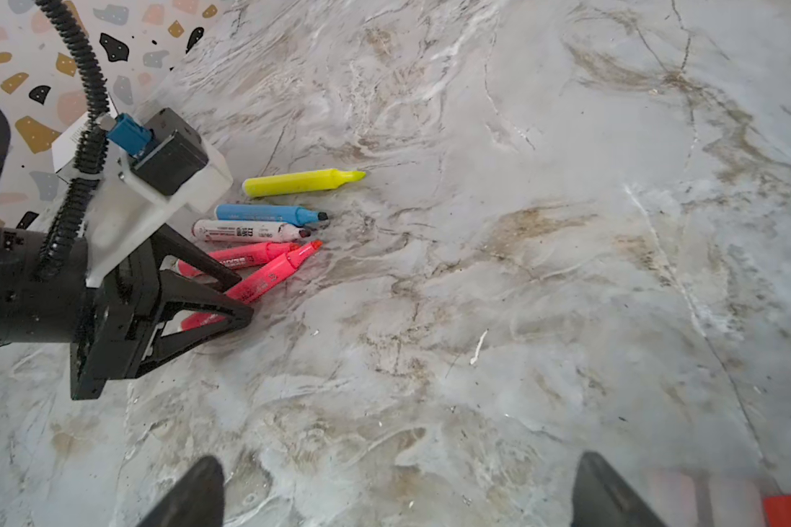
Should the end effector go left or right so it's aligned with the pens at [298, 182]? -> Left.
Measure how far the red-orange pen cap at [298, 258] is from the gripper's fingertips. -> Approximately 0.265m.
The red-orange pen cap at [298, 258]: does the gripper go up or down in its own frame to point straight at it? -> Down.
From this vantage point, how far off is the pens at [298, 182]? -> Approximately 0.390m.
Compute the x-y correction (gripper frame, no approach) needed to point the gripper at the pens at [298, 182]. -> Left: 0.084m, down: 0.072m.
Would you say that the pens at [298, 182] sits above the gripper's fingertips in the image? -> Yes.
